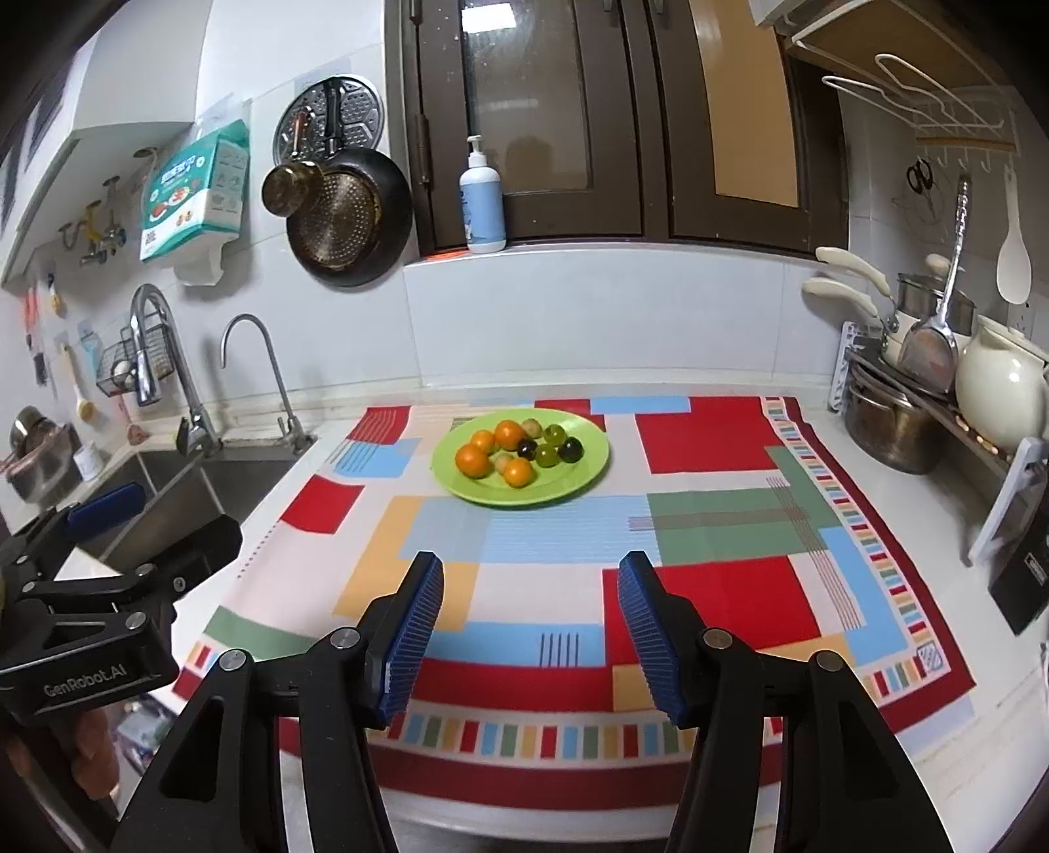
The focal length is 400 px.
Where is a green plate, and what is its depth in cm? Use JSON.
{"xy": [566, 478], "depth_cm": 45.2}
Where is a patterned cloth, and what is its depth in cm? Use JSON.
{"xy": [530, 709], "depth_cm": 23.8}
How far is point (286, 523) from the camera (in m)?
0.412
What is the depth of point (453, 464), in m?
0.491
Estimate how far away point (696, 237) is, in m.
0.540
